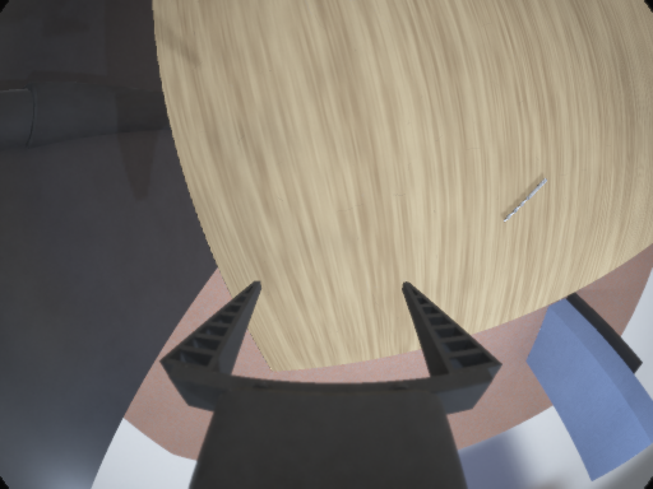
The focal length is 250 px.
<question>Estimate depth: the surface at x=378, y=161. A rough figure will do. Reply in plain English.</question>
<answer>Estimated at 17 centimeters.</answer>
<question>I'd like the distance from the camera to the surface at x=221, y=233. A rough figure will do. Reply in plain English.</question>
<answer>19 centimeters from the camera.</answer>
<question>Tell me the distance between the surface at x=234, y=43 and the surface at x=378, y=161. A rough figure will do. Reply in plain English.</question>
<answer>roughly 14 centimeters</answer>
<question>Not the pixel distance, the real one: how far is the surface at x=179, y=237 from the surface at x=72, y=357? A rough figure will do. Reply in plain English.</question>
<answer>It comes to 33 centimeters.</answer>
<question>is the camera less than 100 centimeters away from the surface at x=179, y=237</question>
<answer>yes</answer>
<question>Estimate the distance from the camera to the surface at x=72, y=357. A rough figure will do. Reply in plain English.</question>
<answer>It's 16 centimeters away.</answer>
